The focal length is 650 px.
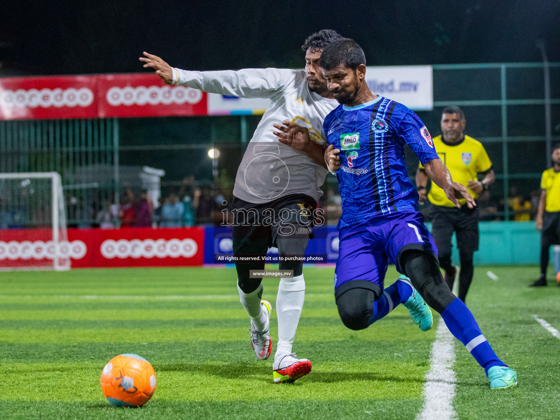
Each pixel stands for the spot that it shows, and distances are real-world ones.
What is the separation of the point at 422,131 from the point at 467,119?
21520 mm

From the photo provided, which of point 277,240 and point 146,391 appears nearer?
point 146,391

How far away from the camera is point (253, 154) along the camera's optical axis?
4303mm

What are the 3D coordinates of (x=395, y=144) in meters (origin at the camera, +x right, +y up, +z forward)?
(0.67, 0.38, 3.81)

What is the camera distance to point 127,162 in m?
39.4

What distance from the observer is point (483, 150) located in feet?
21.7

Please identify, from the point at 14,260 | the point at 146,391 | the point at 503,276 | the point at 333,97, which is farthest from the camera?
the point at 14,260

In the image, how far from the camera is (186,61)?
22204 millimetres

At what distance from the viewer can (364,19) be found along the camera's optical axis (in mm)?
21763

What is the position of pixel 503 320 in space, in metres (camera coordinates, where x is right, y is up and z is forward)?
(2.27, -1.12, 6.63)

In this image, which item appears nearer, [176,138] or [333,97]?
[333,97]

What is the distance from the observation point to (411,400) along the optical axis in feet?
11.1

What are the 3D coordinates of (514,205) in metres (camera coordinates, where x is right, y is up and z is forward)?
(6.22, 0.13, 17.34)

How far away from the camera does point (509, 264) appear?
16047mm

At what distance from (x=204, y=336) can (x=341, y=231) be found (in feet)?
8.46

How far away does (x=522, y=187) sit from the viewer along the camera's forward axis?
3190 cm

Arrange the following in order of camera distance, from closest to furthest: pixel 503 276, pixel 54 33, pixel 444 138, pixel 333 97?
pixel 333 97 → pixel 444 138 → pixel 503 276 → pixel 54 33

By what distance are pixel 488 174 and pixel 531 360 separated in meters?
2.64

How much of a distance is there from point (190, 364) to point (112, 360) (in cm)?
120

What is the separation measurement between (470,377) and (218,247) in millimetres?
12855

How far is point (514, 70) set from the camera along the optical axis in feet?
59.2

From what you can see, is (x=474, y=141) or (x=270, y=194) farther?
(x=474, y=141)

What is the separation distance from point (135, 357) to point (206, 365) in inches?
45.8
